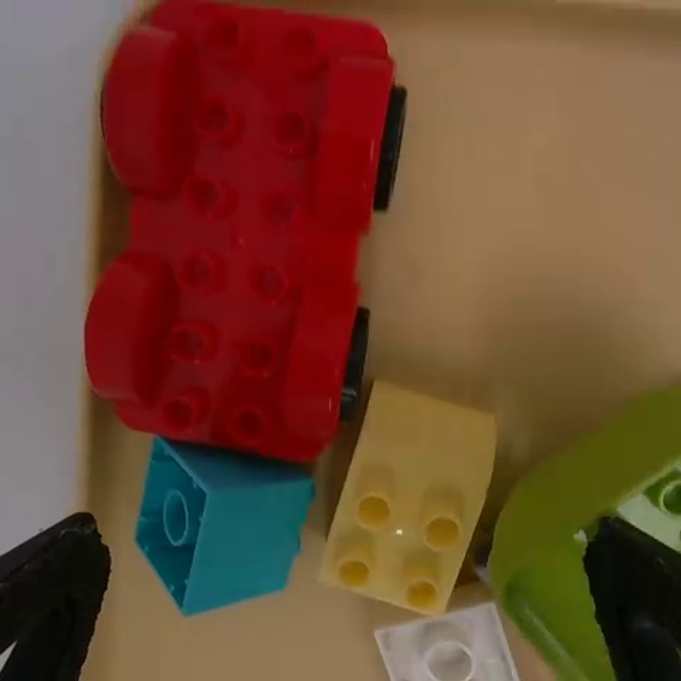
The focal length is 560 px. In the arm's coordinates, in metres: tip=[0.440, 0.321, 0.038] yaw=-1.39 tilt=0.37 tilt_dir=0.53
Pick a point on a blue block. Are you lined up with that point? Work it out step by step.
Blue block: at (223, 514)
Spot straight below the gripper: (364, 475)
Offset right in the picture ≈ -0.031 m
Offset up in the picture ≈ -0.006 m
Picture right, in the arm's axes = (cos(yaw), sin(yaw)) = (cos(-1.39), sin(-1.39)) = (0.180, -0.984)
Picture up, in the arm's axes = (-sin(yaw), cos(yaw)) = (0.984, 0.180)
Move = offset right × picture right + offset up × picture up = -0.031 × (0.180, -0.984) + (-0.006) × (0.984, 0.180) = (-0.011, 0.029) m
New position = tip + move = (0.440, 0.321) + (-0.011, 0.029) = (0.429, 0.350) m
Distance to move = √((-0.011)² + 0.029²) = 0.031 m
Lined up (within 0.02 m)? 0.031 ≥ 0.02, so no
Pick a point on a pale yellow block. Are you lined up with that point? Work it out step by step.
Pale yellow block: at (422, 464)
Spot straight below the gripper: (364, 475)
Offset right in the picture ≈ 0.014 m
Offset up in the picture ≈ 0.004 m
Picture right, in the arm's axes = (cos(yaw), sin(yaw)) = (cos(-1.39), sin(-1.39)) = (0.180, -0.984)
Picture up, in the arm's axes = (-sin(yaw), cos(yaw)) = (0.984, 0.180)
Move = offset right × picture right + offset up × picture up = 0.014 × (0.180, -0.984) + 0.004 × (0.984, 0.180) = (0.006, -0.013) m
New position = tip + move = (0.440, 0.321) + (0.006, -0.013) = (0.446, 0.308) m
Distance to move = √(0.006² + (-0.013)²) = 0.014 m
Lined up (within 0.02 m)? 0.014 < 0.02, so yes
